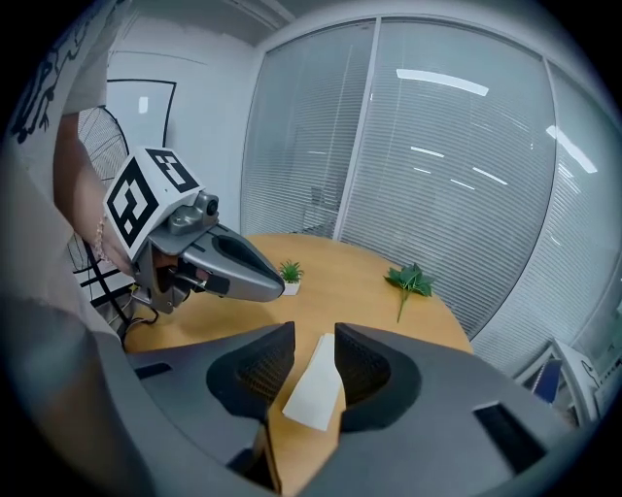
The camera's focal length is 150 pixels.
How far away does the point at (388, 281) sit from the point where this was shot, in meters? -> 0.549
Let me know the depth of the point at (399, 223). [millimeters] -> 723
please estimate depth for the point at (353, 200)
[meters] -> 0.830
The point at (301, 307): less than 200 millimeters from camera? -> No.
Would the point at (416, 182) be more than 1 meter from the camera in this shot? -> No.
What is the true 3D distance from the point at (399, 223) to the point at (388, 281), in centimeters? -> 36.3
